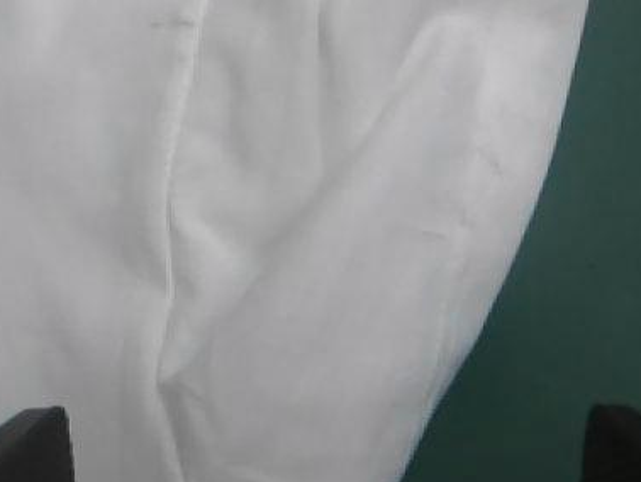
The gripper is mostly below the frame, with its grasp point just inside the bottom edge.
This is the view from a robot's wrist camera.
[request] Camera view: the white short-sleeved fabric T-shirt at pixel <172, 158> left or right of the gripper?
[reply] Left
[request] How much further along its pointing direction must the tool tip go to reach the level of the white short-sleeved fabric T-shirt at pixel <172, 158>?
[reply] 10.3 centimetres
